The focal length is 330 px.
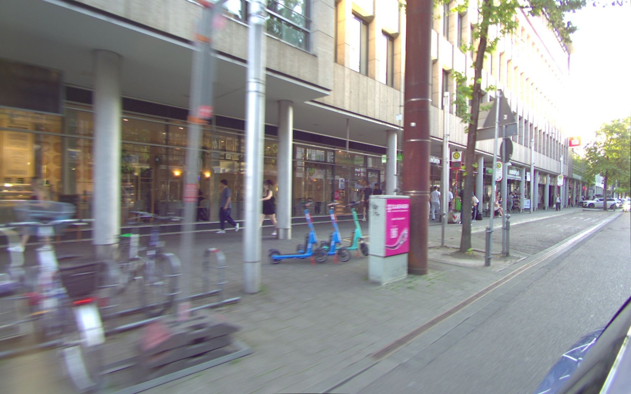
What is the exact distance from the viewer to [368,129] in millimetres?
13564

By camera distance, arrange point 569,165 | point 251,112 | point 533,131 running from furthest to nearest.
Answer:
point 569,165
point 533,131
point 251,112

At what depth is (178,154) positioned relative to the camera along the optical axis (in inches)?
597

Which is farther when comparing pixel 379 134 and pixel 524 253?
pixel 379 134

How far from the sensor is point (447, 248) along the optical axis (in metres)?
8.96

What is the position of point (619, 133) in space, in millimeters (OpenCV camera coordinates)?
(38203, -7069, 40354)

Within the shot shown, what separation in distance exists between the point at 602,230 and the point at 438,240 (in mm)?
10219

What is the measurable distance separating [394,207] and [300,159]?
461 inches

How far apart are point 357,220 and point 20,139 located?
11401 mm

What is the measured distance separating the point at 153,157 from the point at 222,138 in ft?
11.5

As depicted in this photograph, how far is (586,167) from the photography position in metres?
50.5

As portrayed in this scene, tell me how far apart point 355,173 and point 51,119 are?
53.4 feet

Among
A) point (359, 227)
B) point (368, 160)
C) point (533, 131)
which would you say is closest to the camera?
point (359, 227)

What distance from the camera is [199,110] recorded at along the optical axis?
2739 millimetres

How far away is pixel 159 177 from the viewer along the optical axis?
575 inches

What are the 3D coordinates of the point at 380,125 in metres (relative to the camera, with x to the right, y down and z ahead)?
(2.66, -2.53, 12.60)

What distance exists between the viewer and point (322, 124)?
12553mm

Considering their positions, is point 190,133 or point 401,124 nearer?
point 401,124

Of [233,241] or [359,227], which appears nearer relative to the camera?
[359,227]

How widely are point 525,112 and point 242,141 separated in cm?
2330

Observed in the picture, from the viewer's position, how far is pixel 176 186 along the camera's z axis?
49.5 feet

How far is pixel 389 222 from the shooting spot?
5417mm

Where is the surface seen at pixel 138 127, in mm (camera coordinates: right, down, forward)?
(-6160, -2250, 11659)
